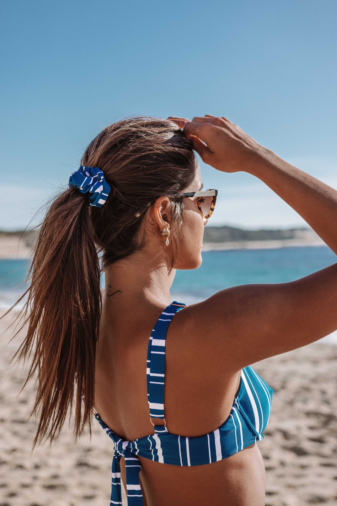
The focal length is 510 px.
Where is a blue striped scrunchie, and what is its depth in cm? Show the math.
Pixel: (91, 184)
Endpoints: (77, 170), (105, 201)
Size in the image = √((105 − 77)² + (201 − 170)²) = 42 px
Physical size ≈ 6.2 cm
Distance from the camera = focal length × physical size / size in the image = 510 × 6.2 / 42 = 75.3 cm
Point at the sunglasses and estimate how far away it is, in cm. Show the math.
Pixel: (201, 200)
Endpoints: (167, 195), (214, 204)
Size in the image = √((214 − 167)² + (204 − 195)²) = 48 px
Physical size ≈ 8.0 cm
Distance from the camera = focal length × physical size / size in the image = 510 × 8.0 / 48 = 85.0 cm
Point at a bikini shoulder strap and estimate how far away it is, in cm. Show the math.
Pixel: (158, 364)
Endpoints: (154, 430), (173, 300)
Size in the image = √((173 − 154)² + (430 − 300)²) = 131 px
Physical size ≈ 17.0 cm
Distance from the camera = focal length × physical size / size in the image = 510 × 17.0 / 131 = 66.2 cm
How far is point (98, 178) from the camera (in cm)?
77.0
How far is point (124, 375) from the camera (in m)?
0.71
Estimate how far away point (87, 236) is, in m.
0.75
